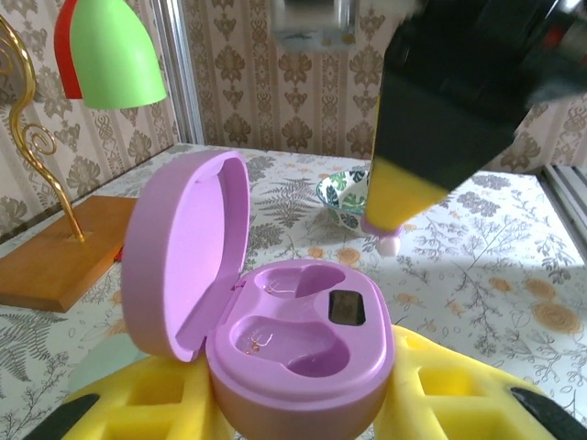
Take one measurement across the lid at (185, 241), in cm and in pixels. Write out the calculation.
Actual span ~ 3.9 cm
Opposite edges: (170, 356), (197, 153)
Apparent span = sqrt((197 - 170)**2 + (356 - 153)**2) = 205 px
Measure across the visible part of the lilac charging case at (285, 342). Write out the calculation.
Actual span ~ 5.8 cm
Opposite edges: (137, 201), (369, 423)
Apparent span = sqrt((369 - 137)**2 + (423 - 201)**2) = 321 px
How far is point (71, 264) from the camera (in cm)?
40.0
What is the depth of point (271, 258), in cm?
42.7
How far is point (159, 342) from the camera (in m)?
0.06
